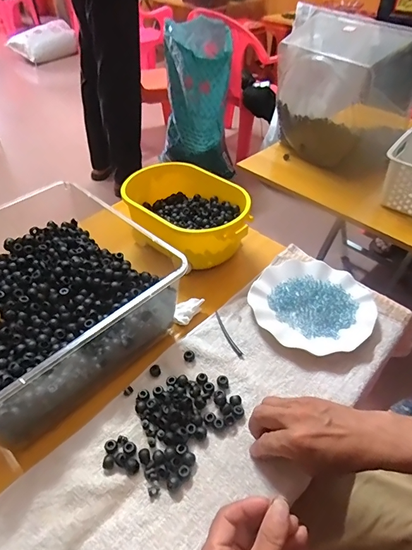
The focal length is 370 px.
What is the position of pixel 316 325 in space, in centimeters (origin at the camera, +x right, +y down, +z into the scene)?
(16.8, 7.6, 56.5)

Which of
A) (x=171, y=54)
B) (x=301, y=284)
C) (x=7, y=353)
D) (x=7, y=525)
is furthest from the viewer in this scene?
(x=171, y=54)

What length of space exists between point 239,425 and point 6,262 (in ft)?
1.342

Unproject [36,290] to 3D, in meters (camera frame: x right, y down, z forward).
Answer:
(-0.241, 0.022, 0.531)

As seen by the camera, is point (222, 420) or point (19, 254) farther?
point (19, 254)

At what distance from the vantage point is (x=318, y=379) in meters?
0.502

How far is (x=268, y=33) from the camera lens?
244.8 centimetres

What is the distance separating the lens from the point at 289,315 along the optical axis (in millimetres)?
577

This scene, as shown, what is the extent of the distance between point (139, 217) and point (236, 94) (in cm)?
135.7

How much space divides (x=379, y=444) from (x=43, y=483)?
0.361 metres

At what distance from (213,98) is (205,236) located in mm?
1109

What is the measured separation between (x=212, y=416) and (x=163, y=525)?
4.82 inches

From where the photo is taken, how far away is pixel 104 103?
149.8 centimetres

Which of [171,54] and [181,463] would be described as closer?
[181,463]

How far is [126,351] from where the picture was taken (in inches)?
21.27

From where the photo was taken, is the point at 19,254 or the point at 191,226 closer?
the point at 19,254

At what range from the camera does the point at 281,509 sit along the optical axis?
1.061 feet

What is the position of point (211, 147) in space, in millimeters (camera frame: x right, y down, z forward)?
(24, -572, 1671)

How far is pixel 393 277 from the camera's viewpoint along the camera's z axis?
1.261 meters

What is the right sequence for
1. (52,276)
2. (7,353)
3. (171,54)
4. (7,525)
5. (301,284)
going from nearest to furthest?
(7,525) < (7,353) < (52,276) < (301,284) < (171,54)

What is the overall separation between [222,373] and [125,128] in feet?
4.372

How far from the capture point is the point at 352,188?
2.807 ft

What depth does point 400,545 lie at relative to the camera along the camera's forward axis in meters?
0.417
